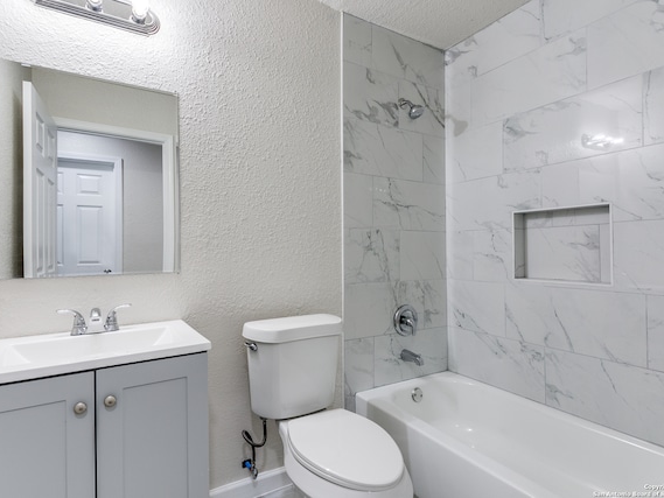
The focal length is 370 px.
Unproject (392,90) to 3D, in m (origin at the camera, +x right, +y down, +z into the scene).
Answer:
(0.35, -0.91, 2.17)

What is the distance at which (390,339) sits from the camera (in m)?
2.14

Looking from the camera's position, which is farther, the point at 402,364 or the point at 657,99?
the point at 402,364

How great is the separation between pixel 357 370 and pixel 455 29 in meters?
2.00

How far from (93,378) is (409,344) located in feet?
5.34

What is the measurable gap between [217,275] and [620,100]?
1.89 meters

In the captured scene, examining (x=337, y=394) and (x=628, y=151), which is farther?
(x=337, y=394)

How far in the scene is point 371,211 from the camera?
2.08m

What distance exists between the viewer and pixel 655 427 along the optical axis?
1.52 m

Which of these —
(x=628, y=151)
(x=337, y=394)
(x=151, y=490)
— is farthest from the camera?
(x=337, y=394)

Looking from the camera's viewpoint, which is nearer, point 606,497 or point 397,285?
point 606,497

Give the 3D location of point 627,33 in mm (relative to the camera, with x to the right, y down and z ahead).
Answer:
(1227, -899, 1602)

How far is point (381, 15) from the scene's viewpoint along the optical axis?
2034 mm

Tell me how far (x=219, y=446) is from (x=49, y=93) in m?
1.58

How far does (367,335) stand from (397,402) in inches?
15.4

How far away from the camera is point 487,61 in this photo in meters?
2.16

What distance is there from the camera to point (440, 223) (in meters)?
2.36

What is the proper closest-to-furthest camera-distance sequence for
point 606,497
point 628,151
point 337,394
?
point 606,497
point 628,151
point 337,394

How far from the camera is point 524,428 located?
6.17 ft

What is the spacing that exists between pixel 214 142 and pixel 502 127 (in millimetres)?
1531

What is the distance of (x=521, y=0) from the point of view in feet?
6.37

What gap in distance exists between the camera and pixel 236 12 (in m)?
1.72

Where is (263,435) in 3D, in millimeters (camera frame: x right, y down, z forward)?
(-330, 889, 1772)
